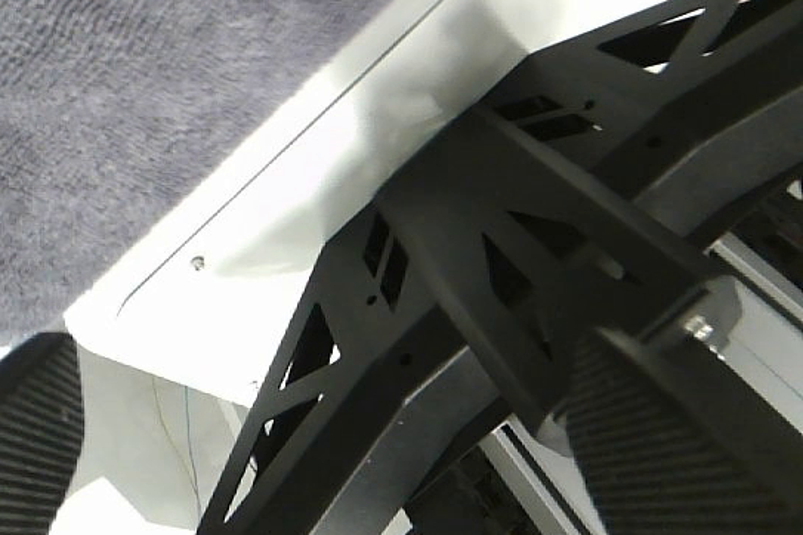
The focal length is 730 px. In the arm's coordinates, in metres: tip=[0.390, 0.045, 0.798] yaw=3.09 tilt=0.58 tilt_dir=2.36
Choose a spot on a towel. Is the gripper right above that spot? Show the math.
Towel: pixel (80, 61)
Spot straight below the gripper: (197, 152)
Gap right in the image: about -0.021 m
Gap up in the image: about 0.029 m
Image right, in the arm's axes = (cos(yaw), sin(yaw)) = (cos(3.09), sin(3.09)) = (-0.999, 0.052)
Image up, in the arm's axes = (-sin(yaw), cos(yaw)) = (-0.052, -0.999)
Move = gap right * image right + gap up * image up = -0.021 * (-0.999, 0.052) + 0.029 * (-0.052, -0.999) = (0.019, -0.030) m
Goal = tip + move = (0.390, 0.045) + (0.019, -0.030) = (0.409, 0.015) m
Distance to move = sqrt(0.019^2 + (-0.030)^2) = 0.036 m
Lined up (within 0.02 m)? 0.036 >= 0.02, so no
